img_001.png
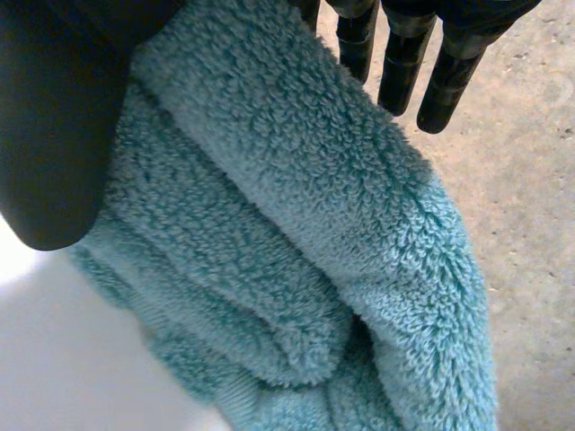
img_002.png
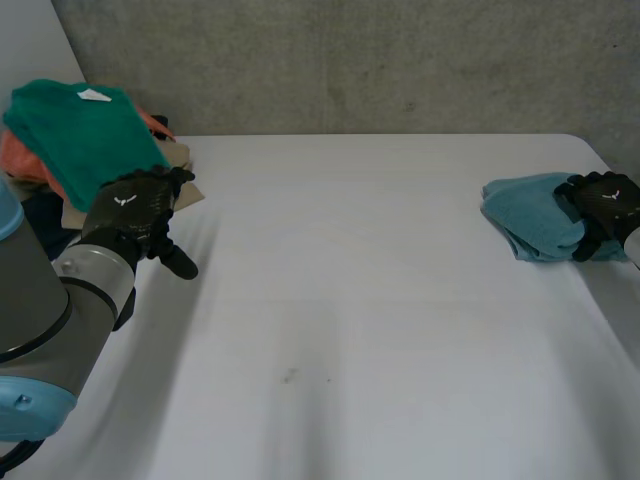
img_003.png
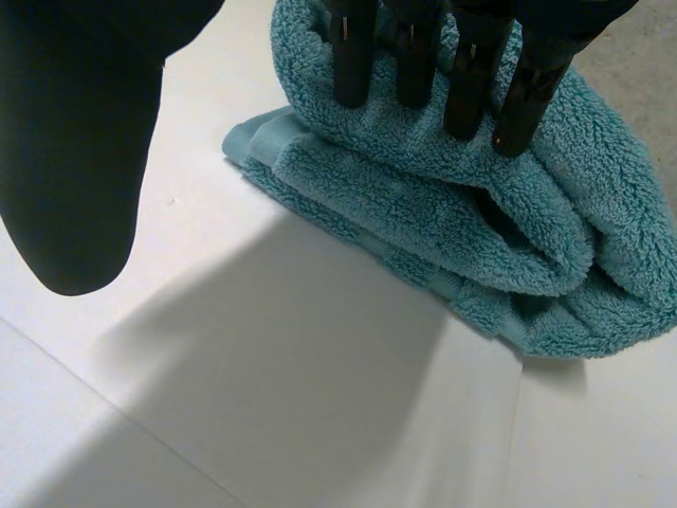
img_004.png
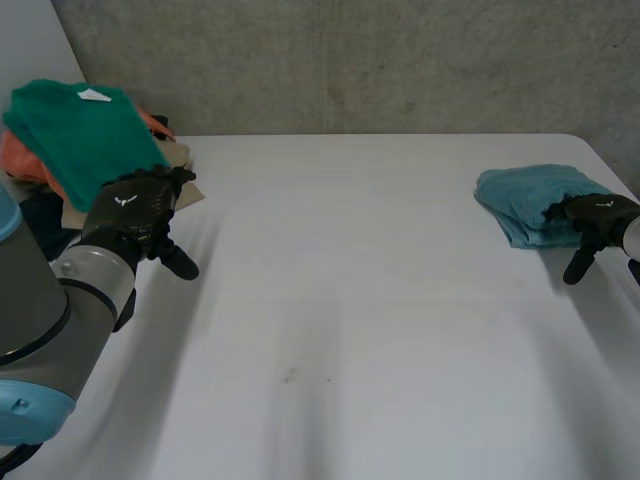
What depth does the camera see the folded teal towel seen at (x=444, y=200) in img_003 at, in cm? 16.7
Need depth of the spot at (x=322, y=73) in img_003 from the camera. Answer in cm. 15.3
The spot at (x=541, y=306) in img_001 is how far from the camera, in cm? 48.8
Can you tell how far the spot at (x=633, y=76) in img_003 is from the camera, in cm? 46.2
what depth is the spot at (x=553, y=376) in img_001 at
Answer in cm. 50.5
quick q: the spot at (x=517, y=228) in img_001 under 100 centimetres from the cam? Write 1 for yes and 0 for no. 1
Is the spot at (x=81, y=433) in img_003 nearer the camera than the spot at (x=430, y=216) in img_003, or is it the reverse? spot at (x=81, y=433) in img_003
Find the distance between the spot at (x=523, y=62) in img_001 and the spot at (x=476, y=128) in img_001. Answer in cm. 9.0
